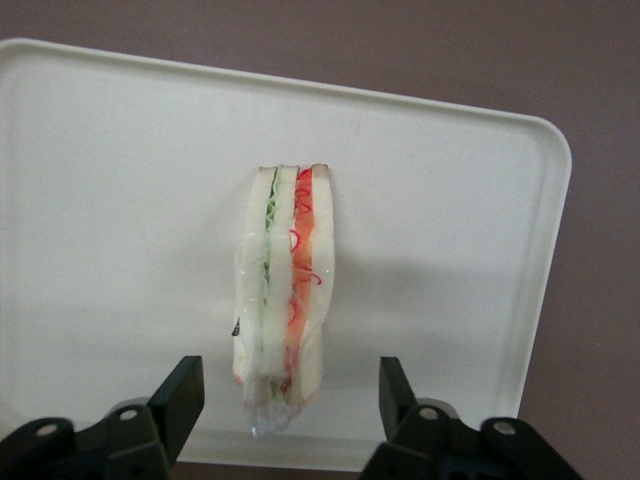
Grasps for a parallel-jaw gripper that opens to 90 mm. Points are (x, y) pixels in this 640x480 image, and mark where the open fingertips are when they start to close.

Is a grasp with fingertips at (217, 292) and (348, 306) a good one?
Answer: Yes

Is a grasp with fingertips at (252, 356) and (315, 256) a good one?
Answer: No

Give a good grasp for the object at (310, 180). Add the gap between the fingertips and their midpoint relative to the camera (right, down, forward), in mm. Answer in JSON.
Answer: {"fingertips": [[220, 286], [346, 299]], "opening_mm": 72, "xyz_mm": [-22, 27, 220]}

